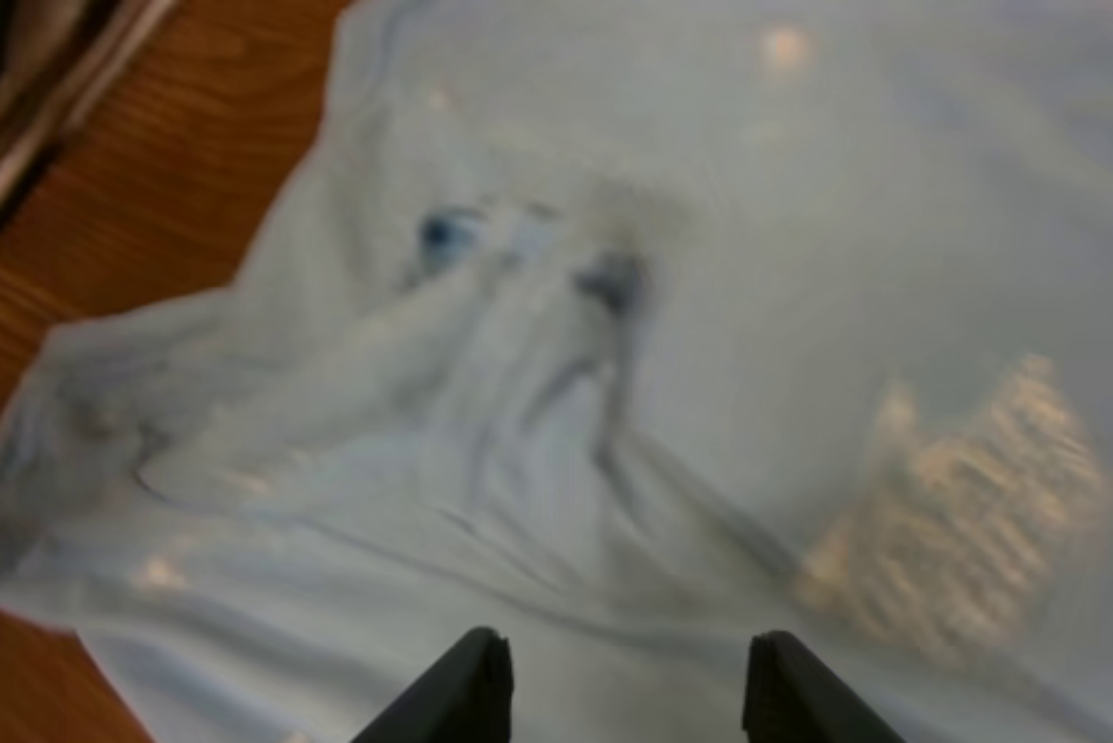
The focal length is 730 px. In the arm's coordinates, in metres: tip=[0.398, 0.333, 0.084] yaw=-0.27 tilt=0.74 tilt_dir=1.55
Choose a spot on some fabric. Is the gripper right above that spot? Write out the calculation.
Fabric: at (939, 436)
Going straight down, the gripper lands at: (708, 641)
Gap right in the picture ≈ 0.059 m
Gap up in the picture ≈ 0.050 m
Picture right, in the arm's axes = (cos(yaw), sin(yaw)) = (cos(-0.27), sin(-0.27)) = (0.964, -0.267)
Picture up, in the arm's axes = (-sin(yaw), cos(yaw)) = (0.267, 0.964)
Move = gap right × picture right + gap up × picture up = 0.059 × (0.964, -0.267) + 0.050 × (0.267, 0.964) = (0.070, 0.032) m
Goal = tip + move = (0.398, 0.333) + (0.070, 0.032) = (0.468, 0.365) m
Distance to move = √(0.070² + 0.032²) = 0.077 m
Lined up (within 0.02 m)? 0.077 ≥ 0.02, so no
